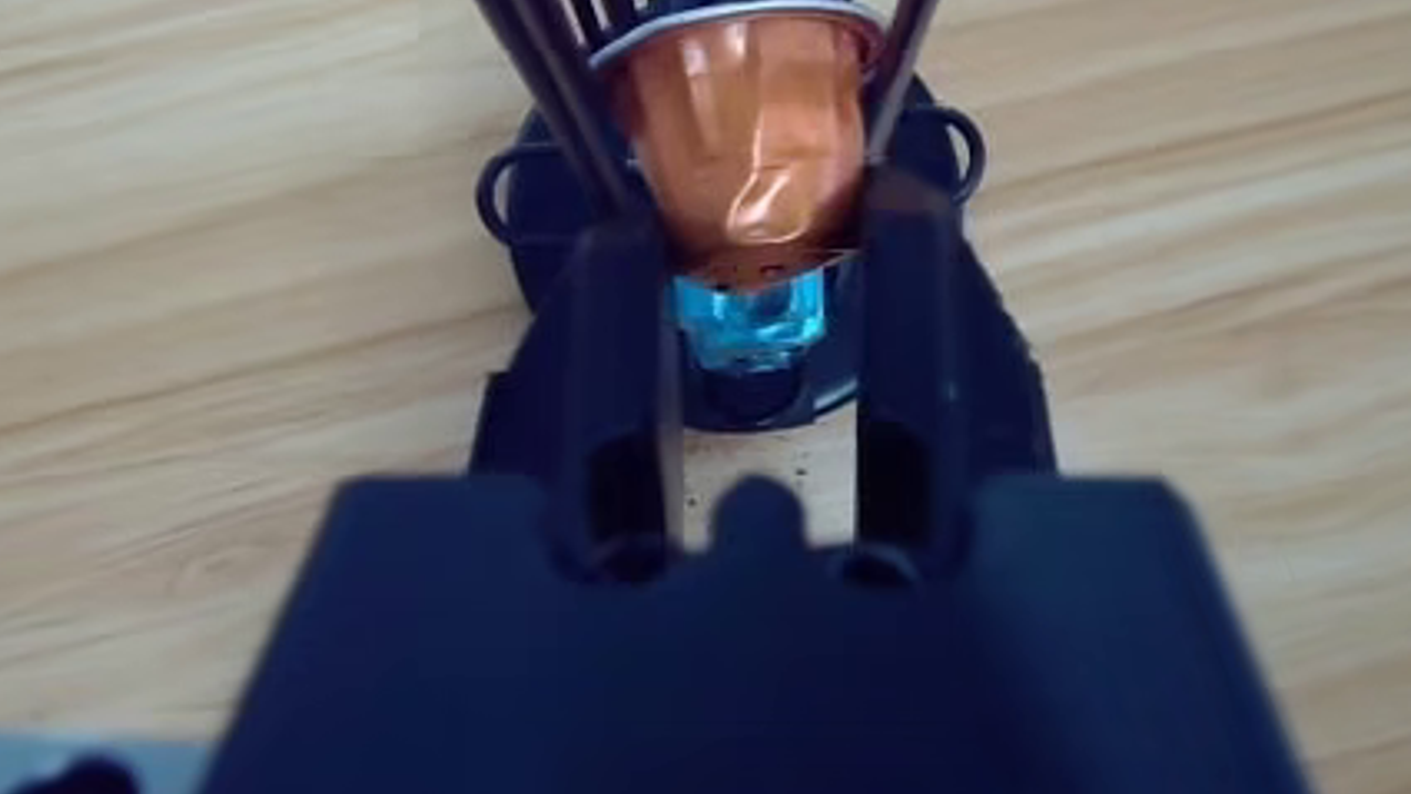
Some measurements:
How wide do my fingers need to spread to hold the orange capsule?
2.6 cm
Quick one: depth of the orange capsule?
10.3 cm
